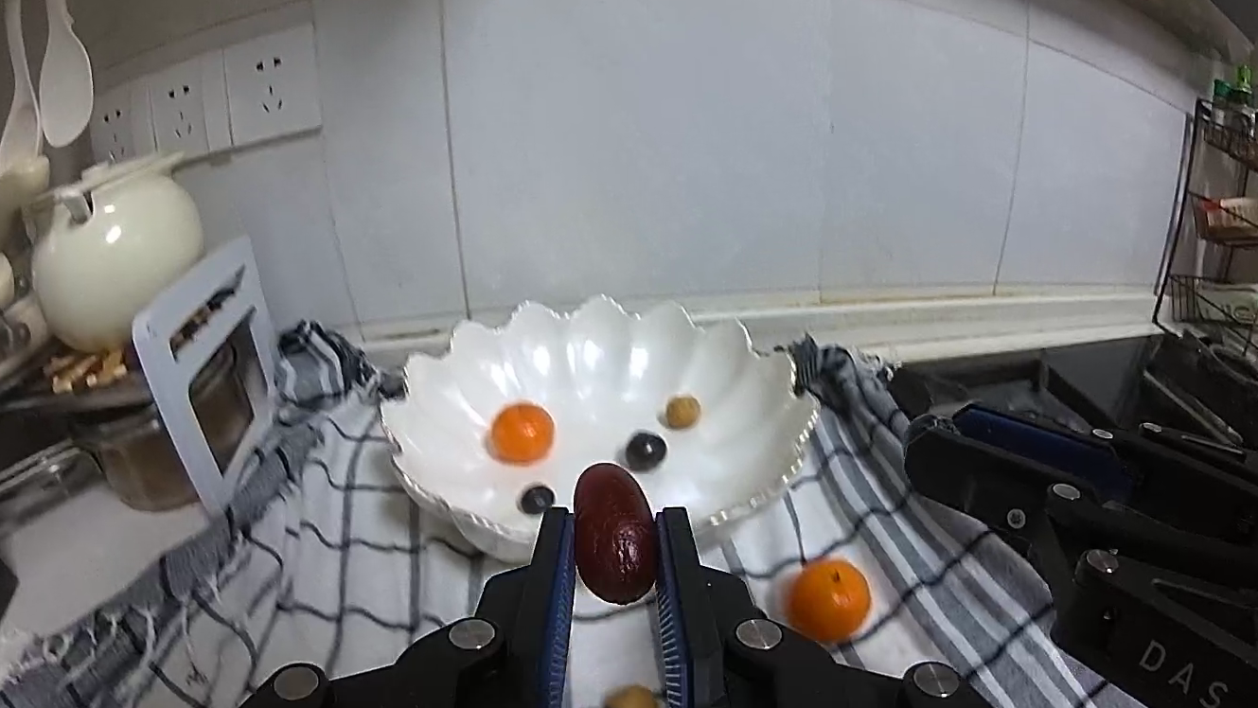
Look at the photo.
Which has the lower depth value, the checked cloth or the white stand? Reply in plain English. The checked cloth is nearer.
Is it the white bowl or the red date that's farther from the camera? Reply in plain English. I think the white bowl.
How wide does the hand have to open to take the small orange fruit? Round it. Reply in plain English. My estimate is 0.05 meters.
